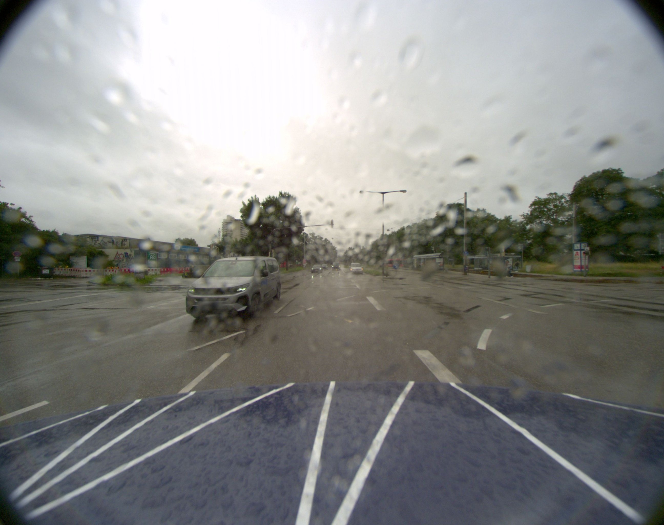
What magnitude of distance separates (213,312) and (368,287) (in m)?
10.9

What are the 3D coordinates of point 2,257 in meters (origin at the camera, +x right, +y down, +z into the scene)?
(-37.97, -0.88, 26.74)

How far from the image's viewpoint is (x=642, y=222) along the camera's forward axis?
37.7m

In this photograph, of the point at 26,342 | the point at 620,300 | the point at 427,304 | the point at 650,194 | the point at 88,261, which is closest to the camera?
the point at 26,342

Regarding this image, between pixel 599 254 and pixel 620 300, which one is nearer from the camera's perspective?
pixel 620 300

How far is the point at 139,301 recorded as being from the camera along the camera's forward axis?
1098 centimetres

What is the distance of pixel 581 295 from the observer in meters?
11.9

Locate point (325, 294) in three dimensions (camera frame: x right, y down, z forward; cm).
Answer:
(-39, 152, 1213)

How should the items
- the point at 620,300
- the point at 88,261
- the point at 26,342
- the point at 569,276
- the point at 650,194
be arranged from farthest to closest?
the point at 650,194 > the point at 88,261 > the point at 569,276 > the point at 620,300 > the point at 26,342

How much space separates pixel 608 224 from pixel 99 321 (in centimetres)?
7012

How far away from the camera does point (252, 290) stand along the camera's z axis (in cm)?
657

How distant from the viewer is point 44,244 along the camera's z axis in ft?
91.8

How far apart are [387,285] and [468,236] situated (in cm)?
6589

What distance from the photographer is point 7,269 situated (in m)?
27.2

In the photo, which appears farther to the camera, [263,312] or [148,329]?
[263,312]

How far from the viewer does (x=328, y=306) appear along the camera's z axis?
353 inches

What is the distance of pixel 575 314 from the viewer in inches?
291

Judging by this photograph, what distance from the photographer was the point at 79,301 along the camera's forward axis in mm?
11150

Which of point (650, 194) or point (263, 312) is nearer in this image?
point (263, 312)

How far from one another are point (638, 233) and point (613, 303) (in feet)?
161

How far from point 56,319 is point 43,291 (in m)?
11.2

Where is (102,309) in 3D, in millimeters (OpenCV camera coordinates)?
(-9005, 1732, 9110)

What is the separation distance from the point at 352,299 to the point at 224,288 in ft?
19.3
